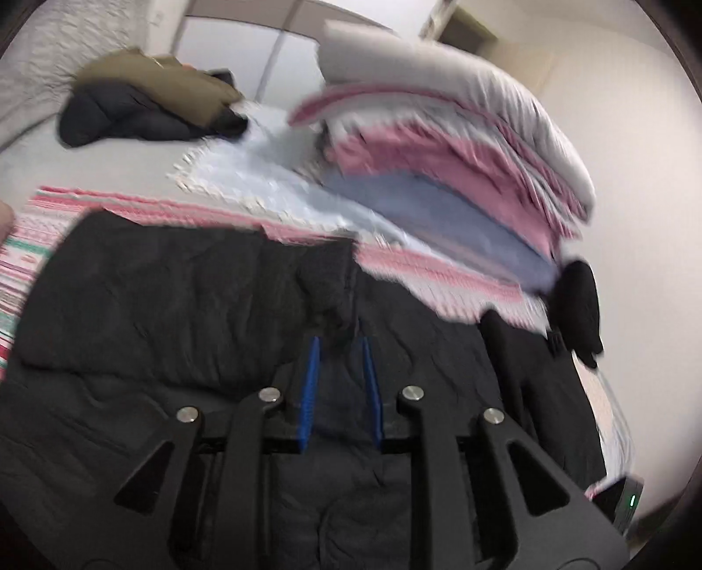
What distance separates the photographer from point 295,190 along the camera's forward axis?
21.33 inches

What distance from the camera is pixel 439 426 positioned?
0.206ft

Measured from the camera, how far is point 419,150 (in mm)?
445

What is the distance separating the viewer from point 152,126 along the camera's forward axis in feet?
1.415

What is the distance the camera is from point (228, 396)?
0.204 metres

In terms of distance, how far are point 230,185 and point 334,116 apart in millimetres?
228

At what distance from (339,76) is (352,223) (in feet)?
1.008

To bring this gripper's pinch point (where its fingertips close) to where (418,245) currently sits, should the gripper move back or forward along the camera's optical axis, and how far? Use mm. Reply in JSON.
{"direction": "forward", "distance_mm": 405}

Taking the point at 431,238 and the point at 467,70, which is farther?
the point at 431,238

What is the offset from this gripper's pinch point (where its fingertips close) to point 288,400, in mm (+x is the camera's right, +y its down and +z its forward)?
(-16, 1, -56)

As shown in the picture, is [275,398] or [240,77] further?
[240,77]

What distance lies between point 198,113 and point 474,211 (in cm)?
67.0

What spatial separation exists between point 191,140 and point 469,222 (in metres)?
0.663

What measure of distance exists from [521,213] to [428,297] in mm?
304

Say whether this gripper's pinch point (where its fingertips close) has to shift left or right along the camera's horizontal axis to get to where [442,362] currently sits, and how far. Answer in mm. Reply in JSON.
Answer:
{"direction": "right", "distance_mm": 127}

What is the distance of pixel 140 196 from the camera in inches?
12.86

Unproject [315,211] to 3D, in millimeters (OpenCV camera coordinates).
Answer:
(-52, -140, 531)

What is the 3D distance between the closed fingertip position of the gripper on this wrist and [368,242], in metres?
0.404

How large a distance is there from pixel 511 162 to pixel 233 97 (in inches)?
27.29

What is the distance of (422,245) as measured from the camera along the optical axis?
540 millimetres

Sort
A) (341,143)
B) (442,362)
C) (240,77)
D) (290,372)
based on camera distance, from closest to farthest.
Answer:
(290,372) < (442,362) < (341,143) < (240,77)

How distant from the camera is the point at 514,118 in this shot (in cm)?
38.1

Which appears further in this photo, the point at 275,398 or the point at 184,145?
the point at 184,145

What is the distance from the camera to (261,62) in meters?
1.273

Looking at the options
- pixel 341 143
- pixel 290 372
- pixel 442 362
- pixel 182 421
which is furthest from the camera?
pixel 341 143

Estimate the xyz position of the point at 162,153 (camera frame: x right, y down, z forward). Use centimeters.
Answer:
(-37.3, -26.7, 42.8)

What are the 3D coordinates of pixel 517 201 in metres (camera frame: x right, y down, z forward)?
(0.378, -0.172, 0.475)
